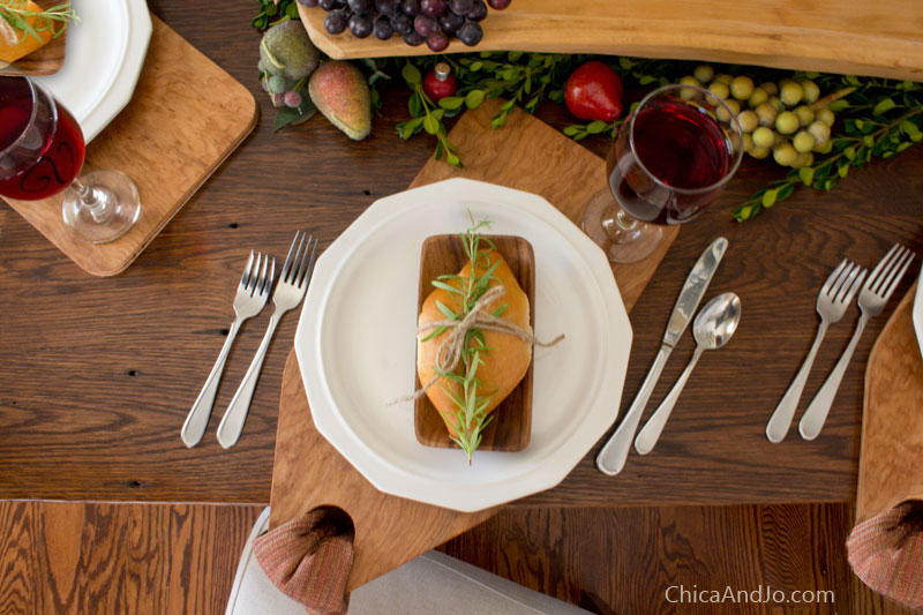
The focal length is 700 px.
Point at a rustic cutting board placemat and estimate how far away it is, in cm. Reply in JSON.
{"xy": [322, 460], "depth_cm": 59.8}
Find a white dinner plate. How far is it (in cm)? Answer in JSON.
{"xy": [385, 345], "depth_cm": 60.0}
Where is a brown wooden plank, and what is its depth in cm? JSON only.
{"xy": [519, 397], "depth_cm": 55.9}
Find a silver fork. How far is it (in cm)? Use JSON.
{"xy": [283, 304], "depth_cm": 62.3}
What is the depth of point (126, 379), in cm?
62.6
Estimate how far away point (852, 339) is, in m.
0.620
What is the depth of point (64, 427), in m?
0.619
